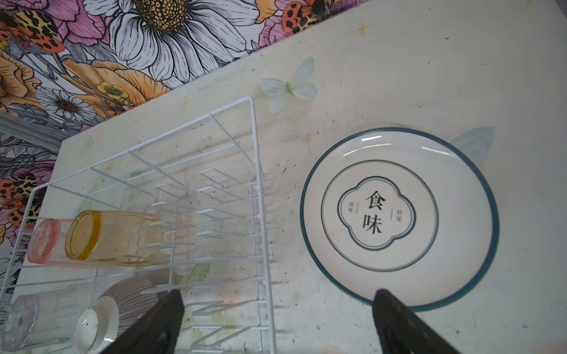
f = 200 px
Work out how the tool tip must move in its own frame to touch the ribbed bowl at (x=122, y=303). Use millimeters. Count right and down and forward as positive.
(-210, 167, 116)
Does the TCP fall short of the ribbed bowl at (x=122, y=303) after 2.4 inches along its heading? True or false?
true
